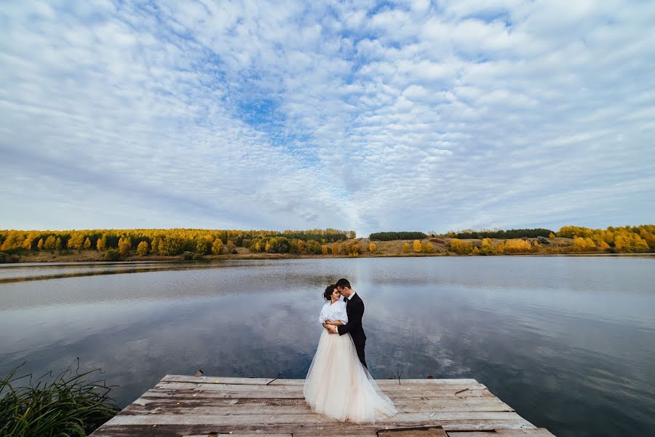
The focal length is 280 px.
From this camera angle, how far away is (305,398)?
661cm

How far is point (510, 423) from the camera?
584 cm

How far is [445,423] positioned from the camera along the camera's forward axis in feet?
18.9

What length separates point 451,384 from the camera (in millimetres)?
7664

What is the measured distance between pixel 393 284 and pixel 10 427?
3363 centimetres

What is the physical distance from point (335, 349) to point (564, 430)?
7.00m

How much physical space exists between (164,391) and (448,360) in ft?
34.9

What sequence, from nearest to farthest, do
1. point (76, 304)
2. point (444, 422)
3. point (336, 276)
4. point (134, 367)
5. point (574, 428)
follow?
point (444, 422), point (574, 428), point (134, 367), point (76, 304), point (336, 276)

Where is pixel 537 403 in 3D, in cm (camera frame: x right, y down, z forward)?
(658, 581, 882)

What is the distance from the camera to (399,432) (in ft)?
17.4

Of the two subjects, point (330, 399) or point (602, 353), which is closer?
point (330, 399)

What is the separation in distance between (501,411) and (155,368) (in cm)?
1247

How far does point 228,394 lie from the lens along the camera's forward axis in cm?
691

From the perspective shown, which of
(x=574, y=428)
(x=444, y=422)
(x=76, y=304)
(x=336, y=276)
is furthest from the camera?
(x=336, y=276)

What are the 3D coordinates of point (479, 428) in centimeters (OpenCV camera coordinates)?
(302, 418, 559)

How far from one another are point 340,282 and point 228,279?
41.0m

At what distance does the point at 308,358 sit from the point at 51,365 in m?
11.0

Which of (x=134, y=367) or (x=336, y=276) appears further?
(x=336, y=276)

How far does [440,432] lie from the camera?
17.6ft

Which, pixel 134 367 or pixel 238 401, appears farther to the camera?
pixel 134 367

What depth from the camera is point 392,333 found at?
1570 centimetres

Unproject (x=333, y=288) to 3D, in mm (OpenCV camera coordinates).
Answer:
(141, 1597, 6398)

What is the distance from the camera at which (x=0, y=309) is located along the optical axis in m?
22.4
